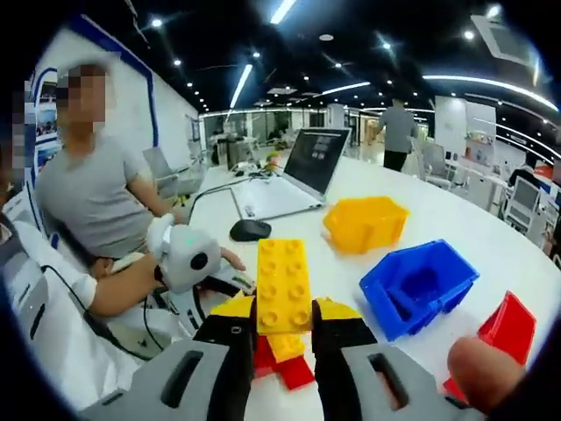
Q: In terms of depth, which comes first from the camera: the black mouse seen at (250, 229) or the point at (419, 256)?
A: The point at (419, 256) is closer.
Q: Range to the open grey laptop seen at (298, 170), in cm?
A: It's roughly 70.7cm from the lens.
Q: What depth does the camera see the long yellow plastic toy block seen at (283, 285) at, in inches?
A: Approximately 4.4in.
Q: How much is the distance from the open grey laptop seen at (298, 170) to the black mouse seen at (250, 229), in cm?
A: It comes to 38.0cm.
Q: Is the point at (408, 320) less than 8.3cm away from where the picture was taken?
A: No
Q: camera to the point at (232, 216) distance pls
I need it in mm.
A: It's 529mm away.
